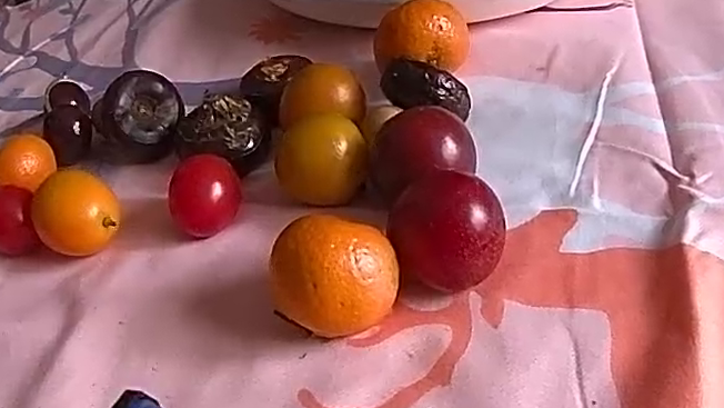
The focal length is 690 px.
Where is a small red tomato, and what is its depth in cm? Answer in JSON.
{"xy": [205, 188], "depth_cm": 24.7}
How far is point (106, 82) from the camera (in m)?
0.36
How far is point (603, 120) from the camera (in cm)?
29.2
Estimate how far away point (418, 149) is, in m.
0.24
